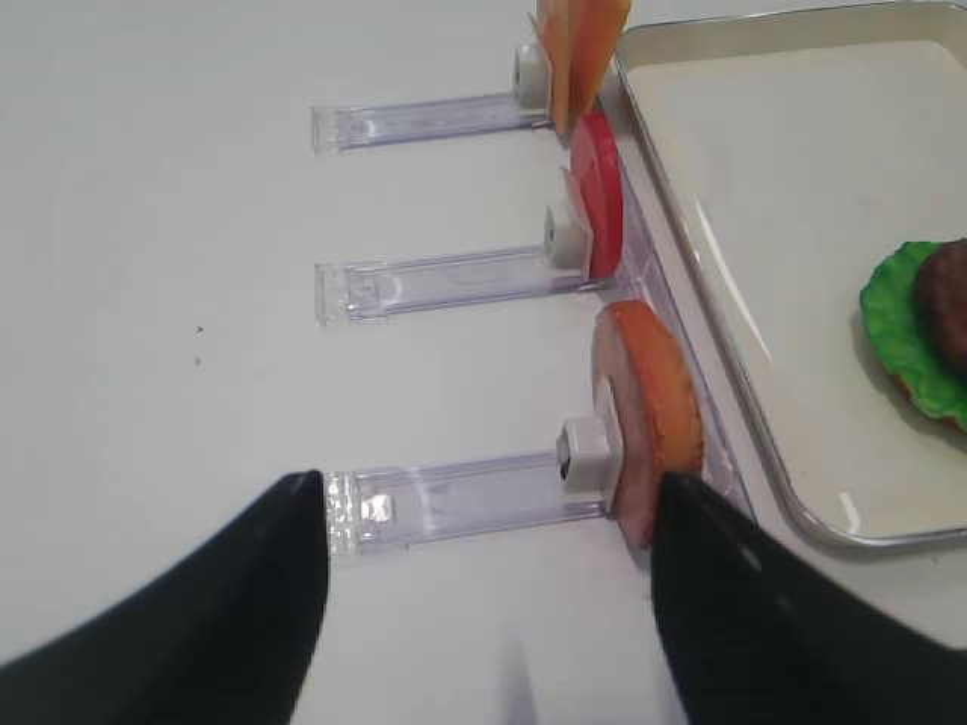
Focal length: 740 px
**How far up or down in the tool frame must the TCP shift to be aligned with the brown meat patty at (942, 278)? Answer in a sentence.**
The up/down offset of the brown meat patty at (942, 278) from the tool axis, in the gripper's own frame, is 2.9 cm down.

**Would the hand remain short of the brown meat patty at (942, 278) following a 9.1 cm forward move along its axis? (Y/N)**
Y

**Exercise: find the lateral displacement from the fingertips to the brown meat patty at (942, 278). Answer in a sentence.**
Measured left/right from the fingertips, the brown meat patty at (942, 278) sits 20.2 cm right.

